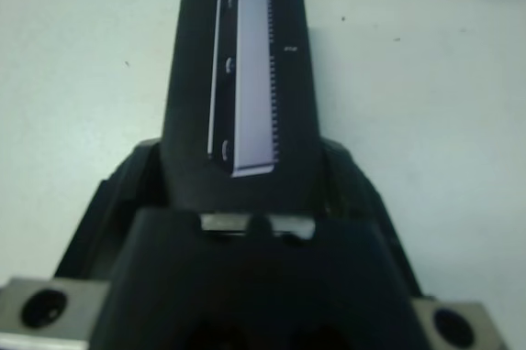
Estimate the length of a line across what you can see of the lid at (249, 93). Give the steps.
Real size ~ 5.5 cm
Opposite edges: (168, 93), (313, 93)
Apparent size = 313 - 168 = 145 px
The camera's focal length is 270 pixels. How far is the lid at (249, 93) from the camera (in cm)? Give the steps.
Distance = focal length * real size / apparent size = 270 * 5.5 / 145 = 10.2 cm
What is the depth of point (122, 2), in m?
0.176
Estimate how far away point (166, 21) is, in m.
0.170
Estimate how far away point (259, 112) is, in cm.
9.9
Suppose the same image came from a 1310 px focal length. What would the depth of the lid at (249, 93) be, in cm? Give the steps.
Distance = focal length * real size / apparent size = 1310 * 5.5 / 145 = 49.7 cm
